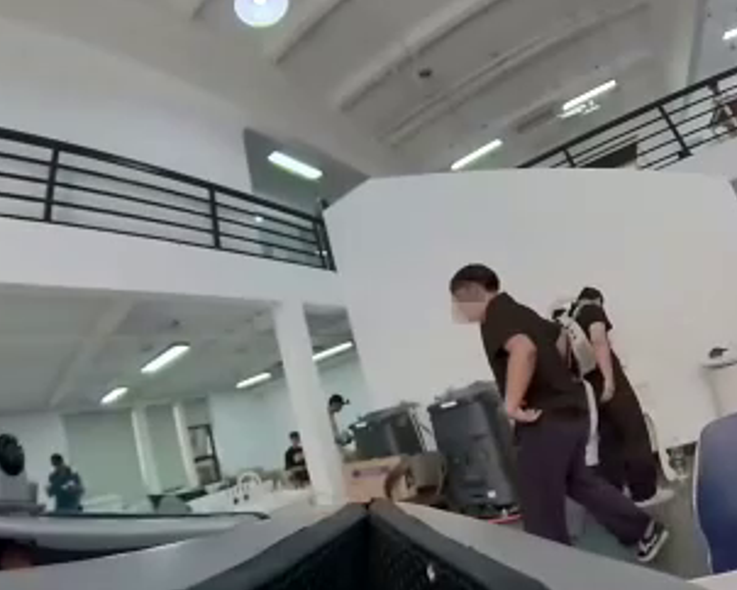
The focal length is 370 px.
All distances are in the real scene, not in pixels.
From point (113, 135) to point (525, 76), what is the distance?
20.119 feet

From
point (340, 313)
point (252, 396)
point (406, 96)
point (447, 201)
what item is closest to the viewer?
point (447, 201)

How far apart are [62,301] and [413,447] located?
2959 millimetres

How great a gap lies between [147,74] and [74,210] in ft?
5.80

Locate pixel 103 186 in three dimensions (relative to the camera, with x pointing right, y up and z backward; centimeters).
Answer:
(-204.5, 87.5, -246.6)

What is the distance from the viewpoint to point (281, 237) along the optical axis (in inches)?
155.41

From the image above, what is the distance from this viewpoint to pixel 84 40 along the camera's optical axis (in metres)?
2.59

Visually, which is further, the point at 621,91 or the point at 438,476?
the point at 621,91

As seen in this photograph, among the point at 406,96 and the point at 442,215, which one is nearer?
the point at 442,215

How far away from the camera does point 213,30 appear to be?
387.3cm

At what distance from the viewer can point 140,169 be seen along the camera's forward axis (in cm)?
269.1

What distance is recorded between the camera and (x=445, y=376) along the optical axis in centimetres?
315.5

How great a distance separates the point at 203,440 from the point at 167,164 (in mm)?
5127

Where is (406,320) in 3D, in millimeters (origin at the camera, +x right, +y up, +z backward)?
(356, -238, -3427)

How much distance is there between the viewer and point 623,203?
2.57 metres

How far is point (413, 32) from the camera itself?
4.57m

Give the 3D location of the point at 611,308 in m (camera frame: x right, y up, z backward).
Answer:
(1.850, -0.080, -2.527)

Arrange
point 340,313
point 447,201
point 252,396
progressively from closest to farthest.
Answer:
point 447,201 → point 340,313 → point 252,396

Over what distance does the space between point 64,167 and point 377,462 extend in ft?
10.59

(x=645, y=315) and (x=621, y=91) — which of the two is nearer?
(x=645, y=315)

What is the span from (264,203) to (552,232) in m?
2.70

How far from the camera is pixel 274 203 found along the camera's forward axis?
3.75 meters

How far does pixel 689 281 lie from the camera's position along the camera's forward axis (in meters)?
2.24
